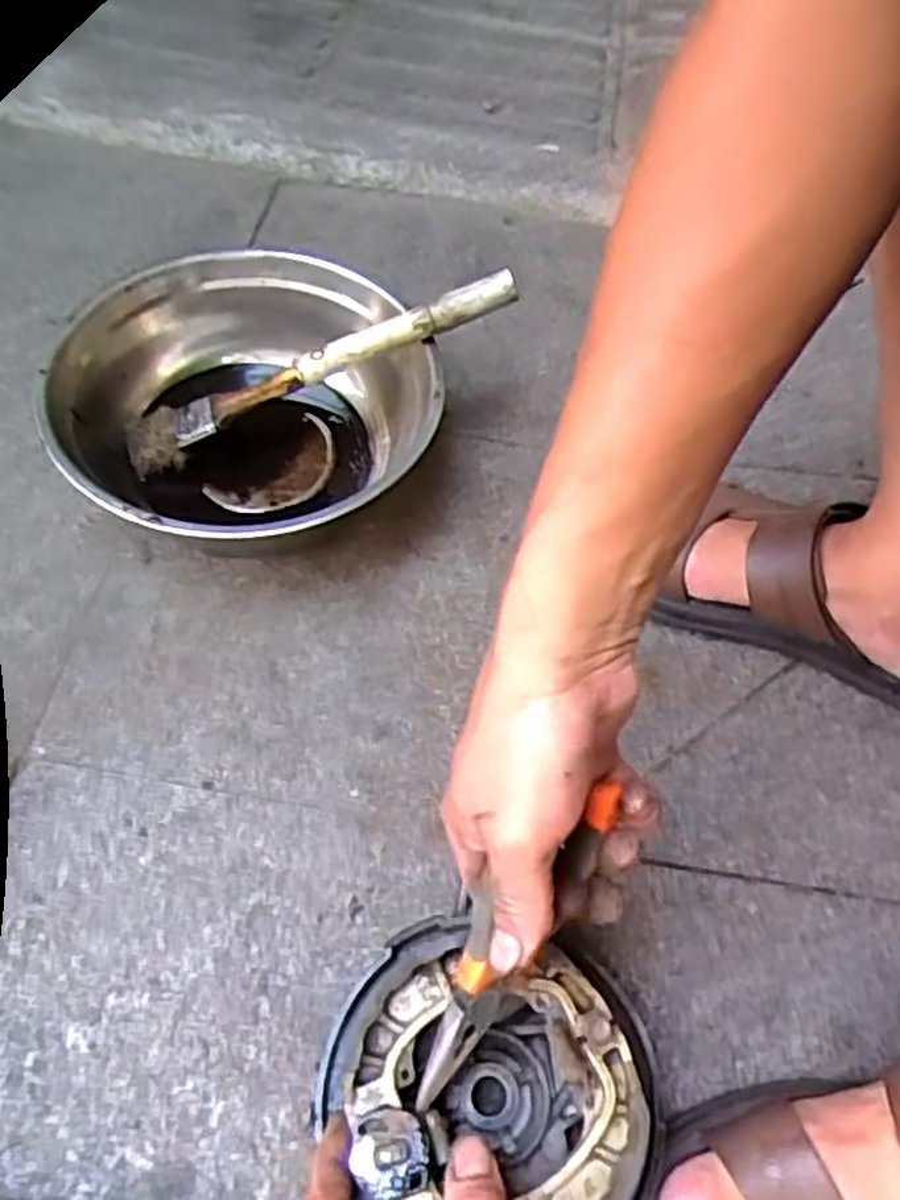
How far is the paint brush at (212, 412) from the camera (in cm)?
58.1
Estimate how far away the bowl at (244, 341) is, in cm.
58.7
